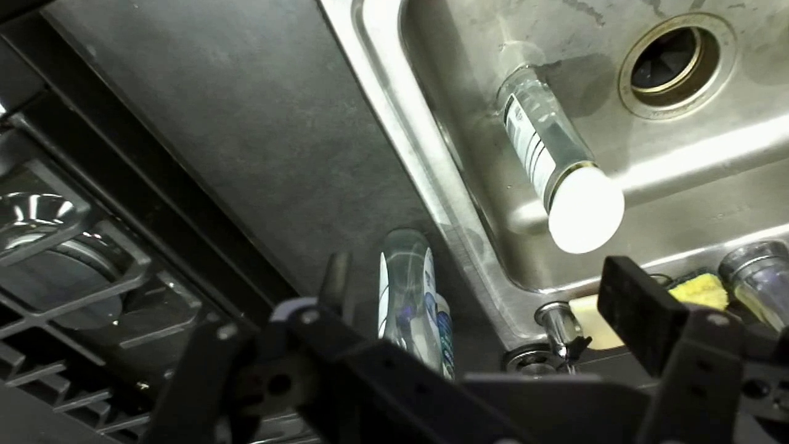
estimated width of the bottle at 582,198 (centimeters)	5.6
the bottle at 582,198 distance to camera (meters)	0.322
